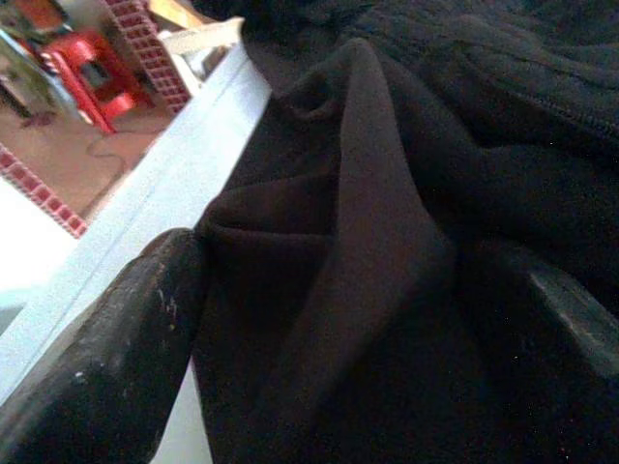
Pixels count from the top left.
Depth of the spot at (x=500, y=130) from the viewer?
0.089 metres
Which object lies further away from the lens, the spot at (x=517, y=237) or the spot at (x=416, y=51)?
the spot at (x=416, y=51)
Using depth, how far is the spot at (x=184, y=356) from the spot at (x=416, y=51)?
0.105 metres
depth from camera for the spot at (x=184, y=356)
0.075 metres
